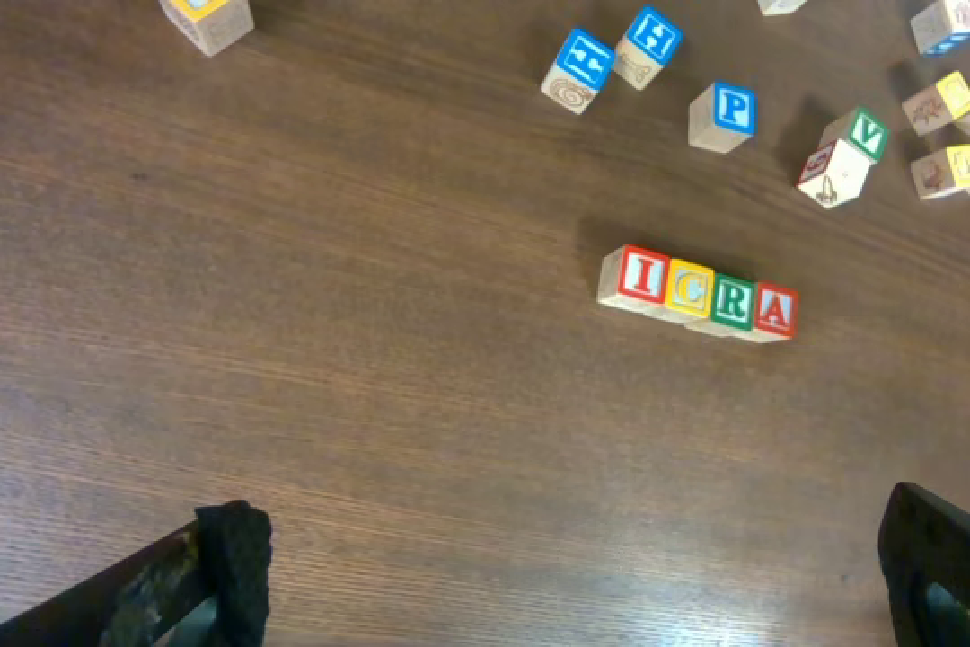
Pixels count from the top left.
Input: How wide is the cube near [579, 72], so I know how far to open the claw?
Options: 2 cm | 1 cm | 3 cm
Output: 3 cm
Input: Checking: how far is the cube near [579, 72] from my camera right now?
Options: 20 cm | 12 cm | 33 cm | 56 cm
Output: 33 cm
